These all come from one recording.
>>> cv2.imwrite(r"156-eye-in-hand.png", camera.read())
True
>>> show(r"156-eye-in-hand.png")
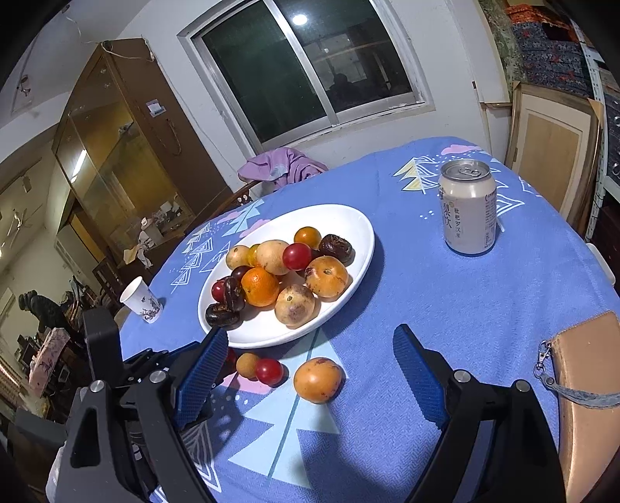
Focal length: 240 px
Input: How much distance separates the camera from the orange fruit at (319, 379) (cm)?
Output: 17.2 cm
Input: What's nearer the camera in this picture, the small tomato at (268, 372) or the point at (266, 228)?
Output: the small tomato at (268, 372)
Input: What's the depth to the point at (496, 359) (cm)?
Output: 13.3 cm
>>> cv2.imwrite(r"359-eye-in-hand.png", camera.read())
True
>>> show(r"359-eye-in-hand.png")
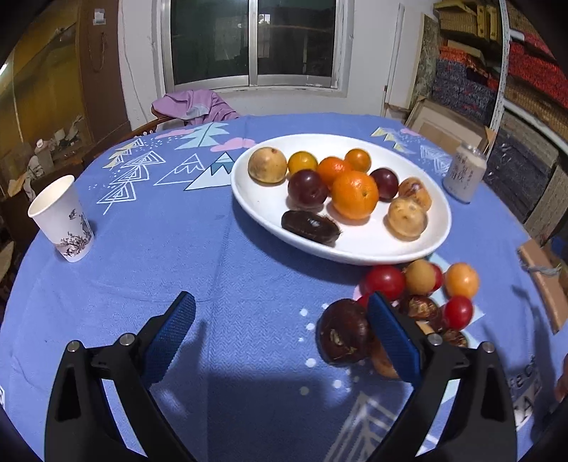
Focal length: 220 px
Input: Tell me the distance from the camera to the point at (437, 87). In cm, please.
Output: 96.6 cm
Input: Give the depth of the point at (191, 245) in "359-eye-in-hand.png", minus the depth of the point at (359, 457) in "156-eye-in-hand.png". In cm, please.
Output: 6.7 cm
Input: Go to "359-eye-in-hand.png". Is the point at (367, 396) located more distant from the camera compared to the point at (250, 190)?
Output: no
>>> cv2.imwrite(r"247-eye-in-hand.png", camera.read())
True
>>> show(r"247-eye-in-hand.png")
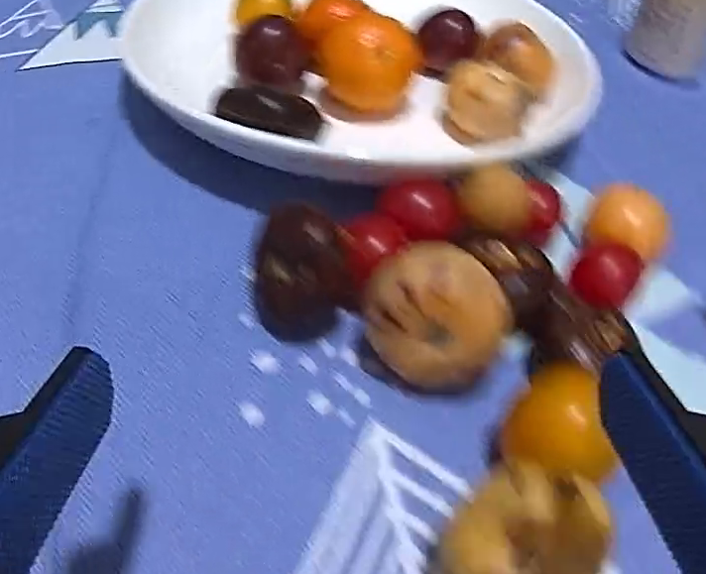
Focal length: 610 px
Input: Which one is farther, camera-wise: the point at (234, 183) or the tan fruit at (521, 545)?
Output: the point at (234, 183)
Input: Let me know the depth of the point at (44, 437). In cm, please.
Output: 8.6 cm
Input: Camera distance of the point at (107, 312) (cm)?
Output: 20.6 cm
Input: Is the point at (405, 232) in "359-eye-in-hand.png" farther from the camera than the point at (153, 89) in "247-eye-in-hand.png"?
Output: no
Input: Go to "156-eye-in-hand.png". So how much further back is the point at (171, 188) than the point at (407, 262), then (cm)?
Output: 84.6 cm
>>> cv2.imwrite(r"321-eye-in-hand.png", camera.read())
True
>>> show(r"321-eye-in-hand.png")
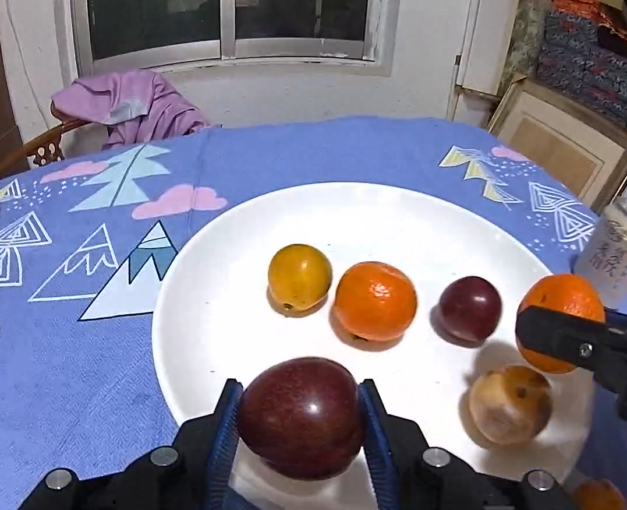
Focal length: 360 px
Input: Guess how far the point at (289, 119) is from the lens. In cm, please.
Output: 124.7 cm
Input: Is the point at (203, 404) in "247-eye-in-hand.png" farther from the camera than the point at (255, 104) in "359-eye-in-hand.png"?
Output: no
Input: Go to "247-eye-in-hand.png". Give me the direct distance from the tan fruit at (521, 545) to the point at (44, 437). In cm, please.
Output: 10.4 cm
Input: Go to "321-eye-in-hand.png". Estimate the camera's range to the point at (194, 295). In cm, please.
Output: 19.2 cm
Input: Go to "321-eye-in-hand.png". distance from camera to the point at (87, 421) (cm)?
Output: 14.7 cm
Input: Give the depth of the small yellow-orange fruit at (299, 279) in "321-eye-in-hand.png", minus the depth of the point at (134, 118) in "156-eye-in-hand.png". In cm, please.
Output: -61.5 cm
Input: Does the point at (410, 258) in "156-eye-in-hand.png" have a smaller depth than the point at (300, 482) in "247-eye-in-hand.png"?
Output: no
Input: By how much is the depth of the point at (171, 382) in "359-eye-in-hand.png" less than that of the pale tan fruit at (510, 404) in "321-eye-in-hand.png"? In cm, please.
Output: 2.7 cm
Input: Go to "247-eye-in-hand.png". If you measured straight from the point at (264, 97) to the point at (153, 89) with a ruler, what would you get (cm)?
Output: 5.0 cm
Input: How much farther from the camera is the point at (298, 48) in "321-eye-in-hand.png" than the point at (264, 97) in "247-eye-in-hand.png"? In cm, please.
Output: 96.1 cm
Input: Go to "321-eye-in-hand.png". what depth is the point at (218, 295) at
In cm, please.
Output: 20.6 cm
